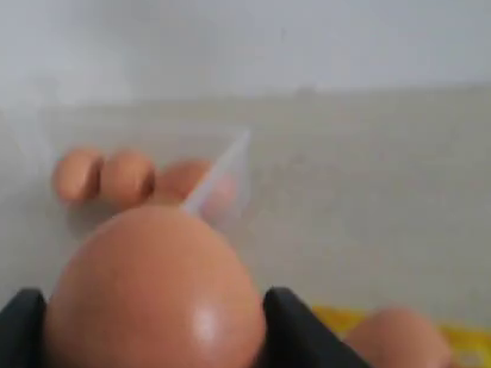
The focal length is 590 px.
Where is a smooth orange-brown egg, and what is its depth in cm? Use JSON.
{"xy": [129, 169], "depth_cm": 42.6}
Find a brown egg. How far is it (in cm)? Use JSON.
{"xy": [155, 323], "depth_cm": 9.3}
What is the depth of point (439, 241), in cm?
35.0
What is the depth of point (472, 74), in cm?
49.9
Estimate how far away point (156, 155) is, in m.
0.445
